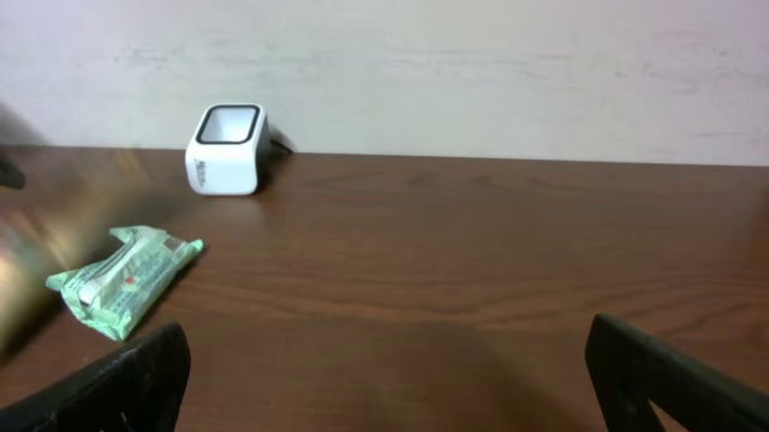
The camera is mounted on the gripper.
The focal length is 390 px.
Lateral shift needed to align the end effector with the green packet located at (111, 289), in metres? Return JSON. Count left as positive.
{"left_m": 0.21}

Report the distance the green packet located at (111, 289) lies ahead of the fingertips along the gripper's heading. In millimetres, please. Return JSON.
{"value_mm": 172}

